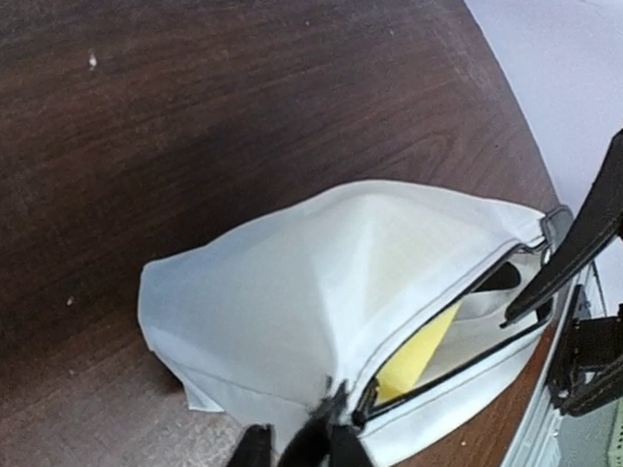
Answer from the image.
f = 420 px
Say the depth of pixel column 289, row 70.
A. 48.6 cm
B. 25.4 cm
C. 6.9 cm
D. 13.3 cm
B. 25.4 cm

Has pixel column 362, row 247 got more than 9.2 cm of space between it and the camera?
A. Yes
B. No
A. Yes

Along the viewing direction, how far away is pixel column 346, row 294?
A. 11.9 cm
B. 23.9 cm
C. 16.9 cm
A. 11.9 cm

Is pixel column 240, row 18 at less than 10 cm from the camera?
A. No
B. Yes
A. No

